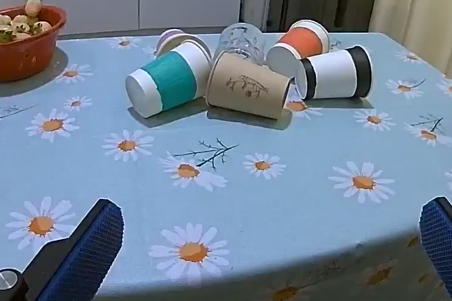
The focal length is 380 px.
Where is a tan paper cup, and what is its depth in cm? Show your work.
Position in the image: (243, 86)
Endpoints: (210, 76), (285, 98)
Span in pixels = √((285 − 210)² + (98 − 76)²) = 78 px
True span ≈ 8.9 cm
Depth = focal length × true span / span in pixels = 380 × 8.9 / 78 = 43.4 cm
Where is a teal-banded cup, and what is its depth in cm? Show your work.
Position in the image: (173, 80)
Endpoints: (131, 104), (211, 58)
Span in pixels = √((211 − 131)² + (104 − 58)²) = 92 px
True span ≈ 10.8 cm
Depth = focal length × true span / span in pixels = 380 × 10.8 / 92 = 44.6 cm
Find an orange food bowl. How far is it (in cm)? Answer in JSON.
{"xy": [8, 61], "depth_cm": 41.6}
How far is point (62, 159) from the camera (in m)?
0.332
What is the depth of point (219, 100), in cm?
43.3
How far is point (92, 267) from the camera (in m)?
0.085
